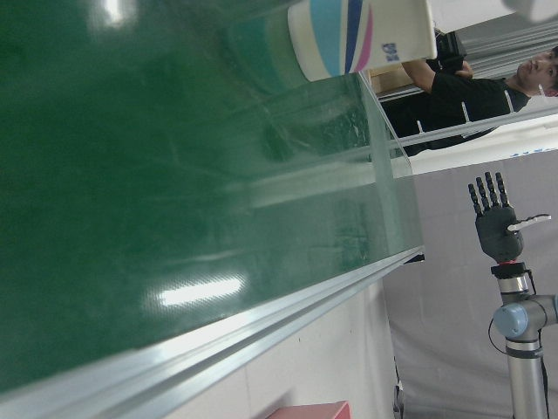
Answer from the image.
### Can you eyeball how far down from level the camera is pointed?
22 degrees

